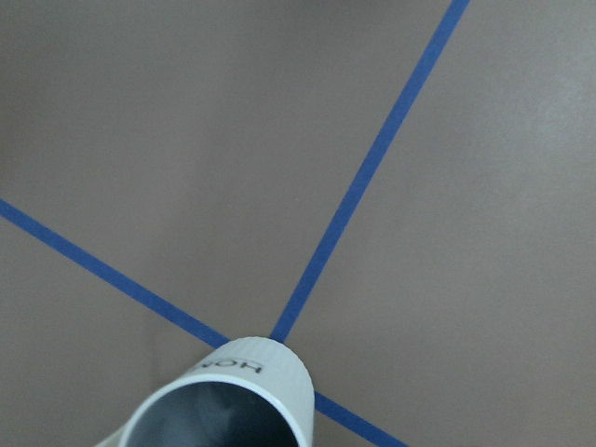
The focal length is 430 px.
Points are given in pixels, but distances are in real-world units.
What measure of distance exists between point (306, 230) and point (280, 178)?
0.124 feet

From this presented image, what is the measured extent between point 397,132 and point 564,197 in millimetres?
109

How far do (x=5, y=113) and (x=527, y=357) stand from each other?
0.379 meters

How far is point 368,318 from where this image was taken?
0.883ft

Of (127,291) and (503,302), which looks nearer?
(503,302)

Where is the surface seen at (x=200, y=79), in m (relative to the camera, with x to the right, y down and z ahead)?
(-0.066, -0.095, 0.288)

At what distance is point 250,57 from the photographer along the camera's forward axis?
286 mm

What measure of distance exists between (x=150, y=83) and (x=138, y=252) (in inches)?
4.50

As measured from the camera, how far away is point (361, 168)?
275 millimetres

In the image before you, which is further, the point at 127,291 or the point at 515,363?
the point at 127,291

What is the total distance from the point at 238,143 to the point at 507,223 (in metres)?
0.177

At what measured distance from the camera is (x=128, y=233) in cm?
28.6

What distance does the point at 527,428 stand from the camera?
25.7 cm

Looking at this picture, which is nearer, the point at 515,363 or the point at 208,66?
the point at 515,363

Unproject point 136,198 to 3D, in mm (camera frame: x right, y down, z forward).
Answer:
(-108, -16, 287)

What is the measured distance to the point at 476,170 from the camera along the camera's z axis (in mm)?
269

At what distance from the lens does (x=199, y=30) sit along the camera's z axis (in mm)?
290

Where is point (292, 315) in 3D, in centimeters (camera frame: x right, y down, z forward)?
(-0.4, 5.9, 27.3)

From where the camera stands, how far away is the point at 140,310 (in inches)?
11.09

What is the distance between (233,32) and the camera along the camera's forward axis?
287 mm

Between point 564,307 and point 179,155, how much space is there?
26.0cm
